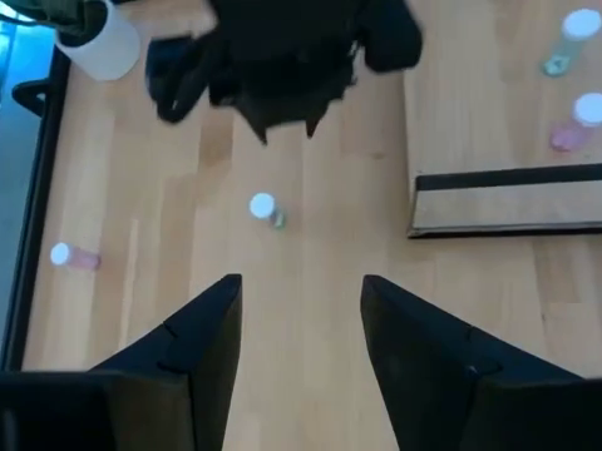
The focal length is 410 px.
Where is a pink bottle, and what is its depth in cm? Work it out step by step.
Pixel: (67, 256)
Edges: (50, 252), (99, 260)
Size in the image = √((99 − 50)² + (260 − 252)²) = 50 px
Physical size ≈ 6.2 cm
Distance from the camera = focal length × physical size / size in the image = 410 × 6.2 / 50 = 50.8 cm
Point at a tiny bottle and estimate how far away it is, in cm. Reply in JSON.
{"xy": [265, 211], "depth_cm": 43.1}
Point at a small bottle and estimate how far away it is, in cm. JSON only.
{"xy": [593, 107], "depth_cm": 32.3}
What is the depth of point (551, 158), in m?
0.380
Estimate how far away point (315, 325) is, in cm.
44.8
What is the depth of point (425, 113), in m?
0.425
